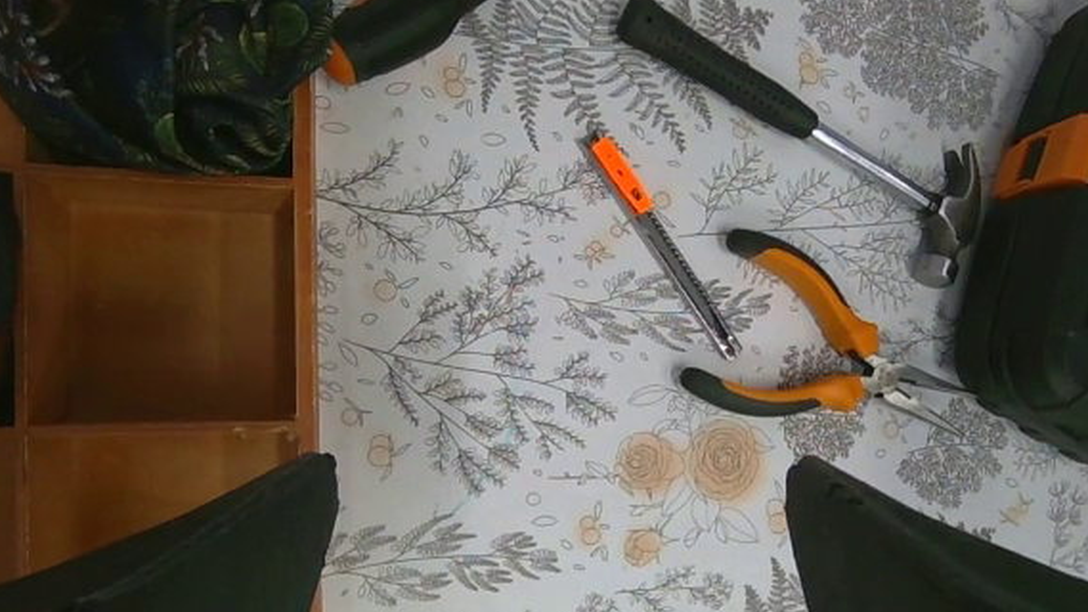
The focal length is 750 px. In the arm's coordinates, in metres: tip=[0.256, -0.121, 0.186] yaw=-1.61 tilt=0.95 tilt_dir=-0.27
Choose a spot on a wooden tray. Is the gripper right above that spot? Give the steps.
Wooden tray: pixel (165, 343)
Going straight down, the gripper lands at: (439, 434)
Error right in the picture ~ -0.105 m
Error up in the picture ~ 0.036 m
Picture right, in the arm's axes = (cos(yaw), sin(yaw)) = (cos(-1.61), sin(-1.61)) = (-0.039, -0.999)
Picture up, in the arm's axes = (-sin(yaw), cos(yaw)) = (0.999, -0.039)
Move = error right * picture right + error up * picture up = -0.105 * (-0.039, -0.999) + 0.036 * (0.999, -0.039) = (0.040, 0.103) m
Target = tip + move = (0.256, -0.121) + (0.040, 0.103) = (0.296, -0.018) m
Distance to move = sqrt(0.040**2 + 0.103**2) = 0.110 m
Lined up (within 0.02 m)? 0.110 >= 0.02, so no
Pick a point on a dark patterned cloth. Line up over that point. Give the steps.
Dark patterned cloth: pixel (148, 37)
Going straight down, the gripper lands at: (439, 434)
Error right in the picture ~ -0.099 m
Error up in the picture ~ 0.123 m
Picture right, in the arm's axes = (cos(yaw), sin(yaw)) = (cos(-1.61), sin(-1.61)) = (-0.039, -0.999)
Picture up, in the arm's axes = (-sin(yaw), cos(yaw)) = (0.999, -0.039)
Move = error right * picture right + error up * picture up = -0.099 * (-0.039, -0.999) + 0.123 * (0.999, -0.039) = (0.127, 0.094) m
Target = tip + move = (0.256, -0.121) + (0.127, 0.094) = (0.383, -0.027) m
Distance to move = sqrt(0.127**2 + 0.094**2) = 0.158 m
Lined up to begin with (within 0.02 m)? 0.158 >= 0.02, so no
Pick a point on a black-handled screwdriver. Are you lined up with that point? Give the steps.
Black-handled screwdriver: pixel (394, 23)
Going straight down, the gripper lands at: (439, 434)
Error right in the picture ~ -0.023 m
Error up in the picture ~ 0.160 m
Picture right, in the arm's axes = (cos(yaw), sin(yaw)) = (cos(-1.61), sin(-1.61)) = (-0.039, -0.999)
Picture up, in the arm's axes = (-sin(yaw), cos(yaw)) = (0.999, -0.039)
Move = error right * picture right + error up * picture up = -0.023 * (-0.039, -0.999) + 0.160 * (0.999, -0.039) = (0.161, 0.017) m
Target = tip + move = (0.256, -0.121) + (0.161, 0.017) = (0.417, -0.104) m
Distance to move = sqrt(0.161**2 + 0.017**2) = 0.162 m
Lined up (within 0.02 m)? 0.162 >= 0.02, so no
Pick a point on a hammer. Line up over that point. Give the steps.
Hammer: pixel (651, 27)
Going straight down, the gripper lands at: (439, 434)
Error right in the picture ~ 0.090 m
Error up in the picture ~ 0.183 m
Picture right, in the arm's axes = (cos(yaw), sin(yaw)) = (cos(-1.61), sin(-1.61)) = (-0.039, -0.999)
Picture up, in the arm's axes = (-sin(yaw), cos(yaw)) = (0.999, -0.039)
Move = error right * picture right + error up * picture up = 0.090 * (-0.039, -0.999) + 0.183 * (0.999, -0.039) = (0.179, -0.097) m
Target = tip + move = (0.256, -0.121) + (0.179, -0.097) = (0.435, -0.218) m
Distance to move = sqrt(0.179**2 + (-0.097)**2) = 0.204 m
Lined up to begin with (within 0.02 m)? 0.204 >= 0.02, so no
